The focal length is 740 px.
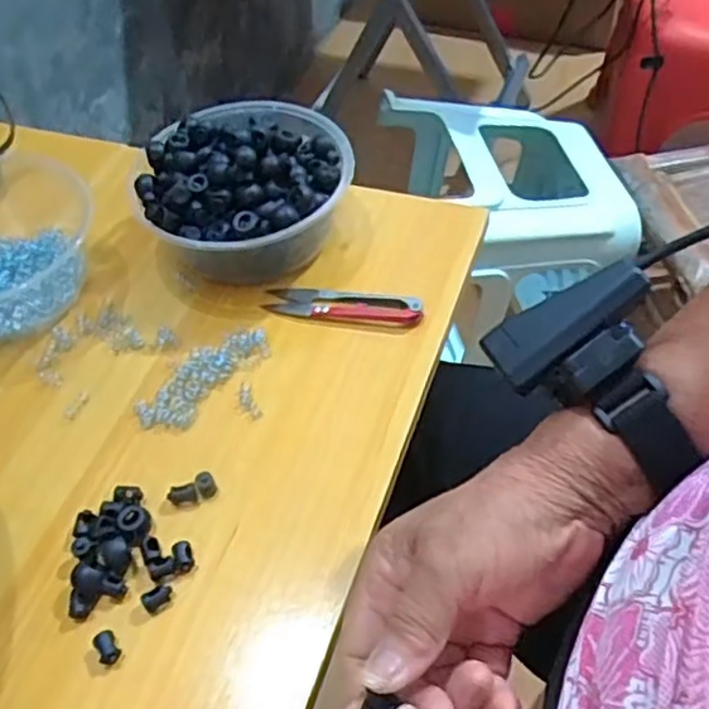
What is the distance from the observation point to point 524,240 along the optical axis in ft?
2.689

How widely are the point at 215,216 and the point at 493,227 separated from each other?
0.440 metres

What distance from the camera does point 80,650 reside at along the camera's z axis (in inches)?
13.86

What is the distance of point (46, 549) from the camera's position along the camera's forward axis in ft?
1.270

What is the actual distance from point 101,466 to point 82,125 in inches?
28.27

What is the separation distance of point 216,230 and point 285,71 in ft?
3.843

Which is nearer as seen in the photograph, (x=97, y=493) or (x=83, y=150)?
(x=97, y=493)

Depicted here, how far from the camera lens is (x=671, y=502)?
0.275 m

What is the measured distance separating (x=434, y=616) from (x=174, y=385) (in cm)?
22.0

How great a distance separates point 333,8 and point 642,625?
1.625 metres

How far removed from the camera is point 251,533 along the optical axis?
385 mm

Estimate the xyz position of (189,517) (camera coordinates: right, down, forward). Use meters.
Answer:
(-0.086, 0.085, 0.388)

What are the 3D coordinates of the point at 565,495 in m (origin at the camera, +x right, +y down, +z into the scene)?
(0.084, 0.056, 0.293)

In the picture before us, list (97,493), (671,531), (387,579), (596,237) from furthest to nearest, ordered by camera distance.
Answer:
(596,237)
(97,493)
(387,579)
(671,531)

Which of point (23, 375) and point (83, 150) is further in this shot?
point (83, 150)

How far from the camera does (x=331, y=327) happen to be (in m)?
0.460

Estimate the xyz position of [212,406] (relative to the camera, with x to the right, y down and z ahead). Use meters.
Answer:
(-0.082, 0.030, 0.429)

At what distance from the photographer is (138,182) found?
47.7cm

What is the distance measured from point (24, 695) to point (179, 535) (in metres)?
0.098

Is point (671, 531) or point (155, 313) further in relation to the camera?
point (155, 313)

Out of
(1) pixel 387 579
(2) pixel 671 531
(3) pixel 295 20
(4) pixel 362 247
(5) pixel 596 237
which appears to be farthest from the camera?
(3) pixel 295 20

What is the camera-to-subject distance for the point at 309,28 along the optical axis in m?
1.576

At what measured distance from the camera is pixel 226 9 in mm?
1223
